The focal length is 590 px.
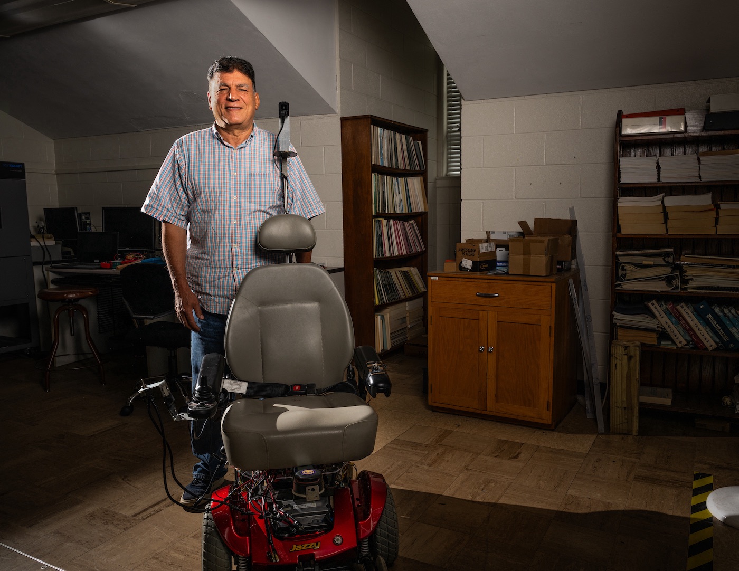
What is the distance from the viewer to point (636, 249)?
10.3 feet

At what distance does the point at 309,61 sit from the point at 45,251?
2445 mm

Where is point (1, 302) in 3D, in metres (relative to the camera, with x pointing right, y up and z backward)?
(-2.53, -0.11, -4.08)

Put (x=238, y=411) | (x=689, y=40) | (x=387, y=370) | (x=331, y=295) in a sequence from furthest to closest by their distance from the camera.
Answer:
(x=387, y=370) → (x=689, y=40) → (x=331, y=295) → (x=238, y=411)

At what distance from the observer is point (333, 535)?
161 cm

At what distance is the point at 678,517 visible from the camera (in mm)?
2109

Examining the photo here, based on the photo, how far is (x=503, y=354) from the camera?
9.72 feet

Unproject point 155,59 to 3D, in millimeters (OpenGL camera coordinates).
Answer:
(-1490, 1571, -4125)

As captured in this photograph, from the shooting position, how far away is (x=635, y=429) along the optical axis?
2881mm

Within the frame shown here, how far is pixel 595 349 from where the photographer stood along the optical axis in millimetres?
3176

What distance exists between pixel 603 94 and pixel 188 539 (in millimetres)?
2983

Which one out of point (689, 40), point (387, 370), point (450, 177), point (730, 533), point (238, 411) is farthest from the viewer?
point (450, 177)

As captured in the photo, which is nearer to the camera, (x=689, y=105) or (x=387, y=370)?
(x=689, y=105)

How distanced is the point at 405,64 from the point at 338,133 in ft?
3.99

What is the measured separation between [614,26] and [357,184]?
73.6 inches

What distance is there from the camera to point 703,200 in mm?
2896

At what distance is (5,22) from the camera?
12.9 ft

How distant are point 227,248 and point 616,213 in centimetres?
203

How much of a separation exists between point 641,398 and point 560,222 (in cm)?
101

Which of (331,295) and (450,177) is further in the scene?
(450,177)

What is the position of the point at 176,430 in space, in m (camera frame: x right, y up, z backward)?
(-0.99, -0.74, -3.03)

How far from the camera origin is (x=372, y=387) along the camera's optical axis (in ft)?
5.84
